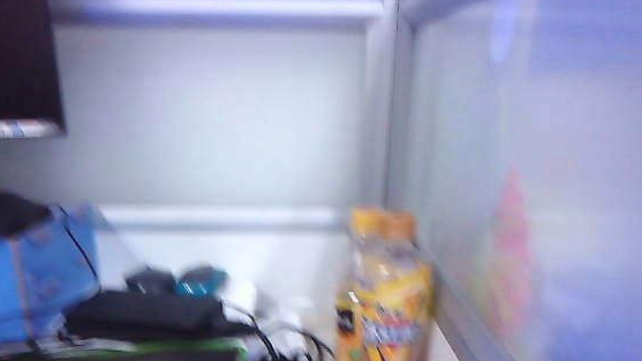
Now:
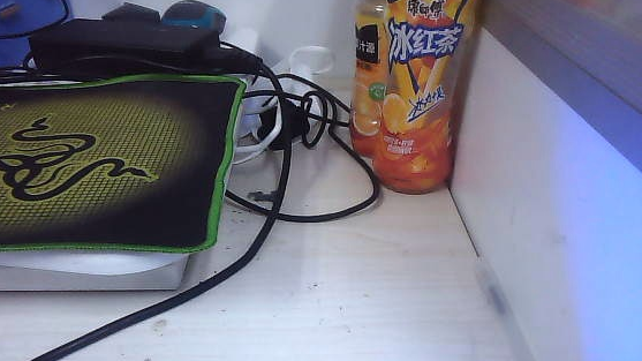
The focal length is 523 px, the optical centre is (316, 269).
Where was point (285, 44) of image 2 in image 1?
[278, 290]
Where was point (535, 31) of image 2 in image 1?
[470, 350]
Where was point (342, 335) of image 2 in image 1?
out of view
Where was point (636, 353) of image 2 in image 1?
out of view
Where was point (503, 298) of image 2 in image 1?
out of view
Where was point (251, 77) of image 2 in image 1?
[250, 341]
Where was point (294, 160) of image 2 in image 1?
out of view
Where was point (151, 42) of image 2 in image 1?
[168, 317]
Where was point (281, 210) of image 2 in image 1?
out of view
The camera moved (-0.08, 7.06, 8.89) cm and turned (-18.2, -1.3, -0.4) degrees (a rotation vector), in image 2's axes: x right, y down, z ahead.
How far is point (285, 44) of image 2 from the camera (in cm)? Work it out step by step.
Match in image 1: (278, 290)
Lens distortion: small
With the camera's turn undone = (278, 290) rotated by (18.2, 1.3, 0.4) degrees = (289, 120)
Shift in y = 120 - 44 = 76 px
Pixels from centre = 120 - 269 = -149 px
Depth = (focal length · move down - pixels from centre · move ahead) / shift = (523 · 7.06 - (-149) · 8.89) / 76 = (3692.38 - (-1324.61)) / 76 = 5016.99 / 76 = 66.0 cm
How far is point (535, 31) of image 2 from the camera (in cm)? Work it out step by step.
Match in image 1: (470, 350)
Lens distortion: small
With the camera's turn undone = (470, 350) rotated by (18.2, 1.3, 0.4) degrees = (483, 184)
Shift in y = 184 - 31 = 153 px
Pixels from centre = 184 - 269 = -85 px
Depth = (focal length · move down - pixels from centre · move ahead) / shift = (523 · 7.06 - (-85) · 8.89) / 153 = (3692.38 - (-755.65)) / 153 = 4448.03 / 153 = 29.1 cm
